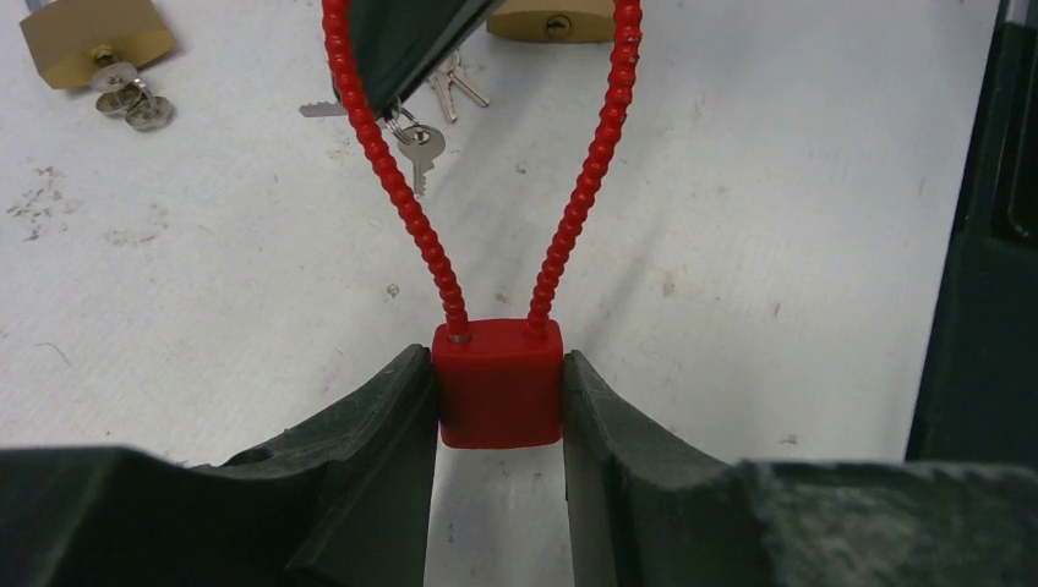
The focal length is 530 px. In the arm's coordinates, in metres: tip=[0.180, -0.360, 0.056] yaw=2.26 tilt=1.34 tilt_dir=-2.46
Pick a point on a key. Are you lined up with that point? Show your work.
Key: pixel (426, 143)
Going straight down, the gripper lands at: (498, 359)
Offset right in the picture ~ -0.023 m
Offset up in the picture ~ 0.065 m
Picture right, in the arm's axes = (cos(yaw), sin(yaw)) = (cos(2.26), sin(2.26)) = (-0.636, 0.772)
Picture up, in the arm's axes = (-sin(yaw), cos(yaw)) = (-0.772, -0.636)
Move = offset right * picture right + offset up * picture up = -0.023 * (-0.636, 0.772) + 0.065 * (-0.772, -0.636) = (-0.036, -0.059) m
Goal = tip + move = (0.180, -0.360) + (-0.036, -0.059) = (0.144, -0.419) m
Distance to move = sqrt((-0.036)**2 + (-0.059)**2) = 0.069 m
Lined up (within 0.02 m)? 0.069 >= 0.02, so no
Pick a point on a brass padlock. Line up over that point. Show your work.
Brass padlock: pixel (589, 25)
Going straight down, the gripper lands at: (498, 359)
Offset right in the picture ~ 0.039 m
Offset up in the picture ~ 0.181 m
Picture right, in the arm's axes = (cos(yaw), sin(yaw)) = (cos(2.26), sin(2.26)) = (-0.636, 0.772)
Picture up, in the arm's axes = (-sin(yaw), cos(yaw)) = (-0.772, -0.636)
Move = offset right * picture right + offset up * picture up = 0.039 * (-0.636, 0.772) + 0.181 * (-0.772, -0.636) = (-0.165, -0.085) m
Goal = tip + move = (0.180, -0.360) + (-0.165, -0.085) = (0.015, -0.445) m
Distance to move = sqrt((-0.165)**2 + (-0.085)**2) = 0.186 m
Already lined up (within 0.02 m)? 0.186 >= 0.02, so no
